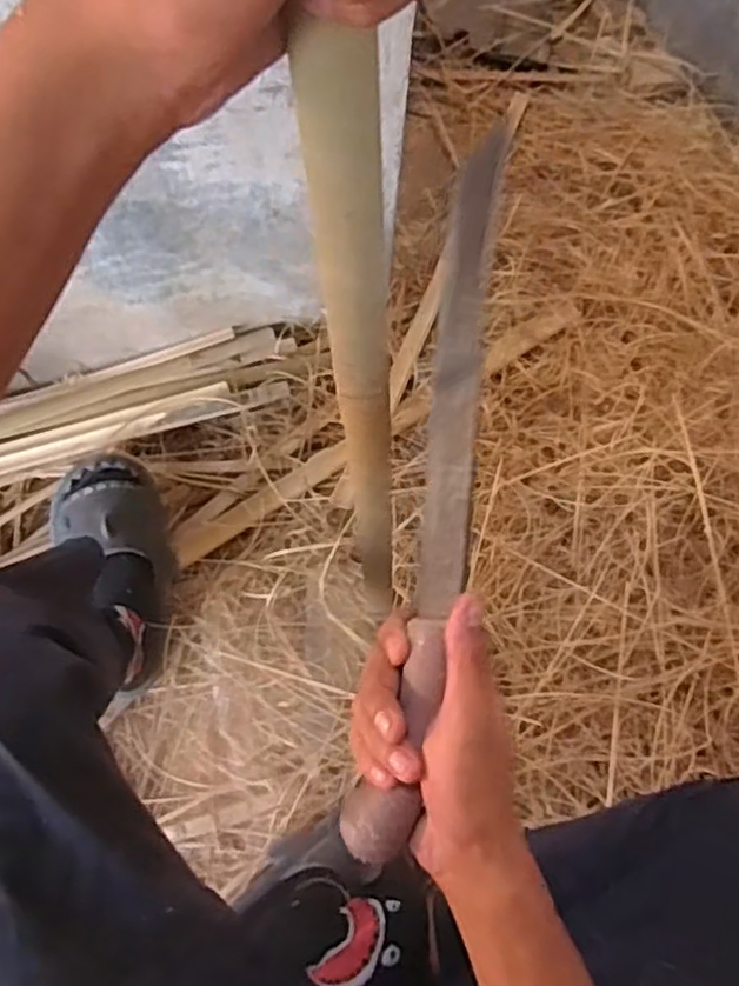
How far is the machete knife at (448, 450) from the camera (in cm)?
42.2
